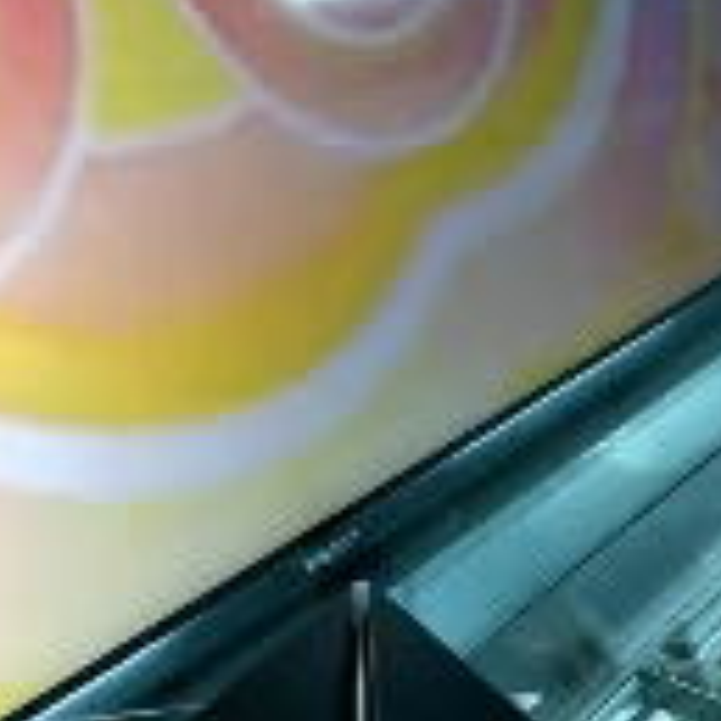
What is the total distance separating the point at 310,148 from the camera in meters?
0.479

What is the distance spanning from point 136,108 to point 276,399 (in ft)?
0.350

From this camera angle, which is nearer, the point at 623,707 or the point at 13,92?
the point at 13,92

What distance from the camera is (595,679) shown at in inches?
21.38

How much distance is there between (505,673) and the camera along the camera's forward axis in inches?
20.08

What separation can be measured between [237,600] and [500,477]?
0.141 metres

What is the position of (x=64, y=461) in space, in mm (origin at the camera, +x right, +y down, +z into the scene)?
(-88, 30, 397)

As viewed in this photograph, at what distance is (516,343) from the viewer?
0.556m

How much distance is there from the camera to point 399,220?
0.510m

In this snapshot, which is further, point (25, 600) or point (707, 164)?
point (707, 164)

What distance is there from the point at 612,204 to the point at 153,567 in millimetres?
294

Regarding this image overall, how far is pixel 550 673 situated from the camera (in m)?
0.529

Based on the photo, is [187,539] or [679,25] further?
[679,25]

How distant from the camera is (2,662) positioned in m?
0.378

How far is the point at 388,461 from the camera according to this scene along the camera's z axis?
49.7 cm

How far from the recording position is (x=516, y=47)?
1.863ft

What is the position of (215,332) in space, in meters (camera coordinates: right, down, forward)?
(-0.048, -0.009, 0.442)

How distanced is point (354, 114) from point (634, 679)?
255mm

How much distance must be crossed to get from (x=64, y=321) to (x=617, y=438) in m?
0.268

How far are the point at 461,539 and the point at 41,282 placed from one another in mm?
190

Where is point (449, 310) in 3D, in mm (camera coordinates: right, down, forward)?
(35, -20, 528)
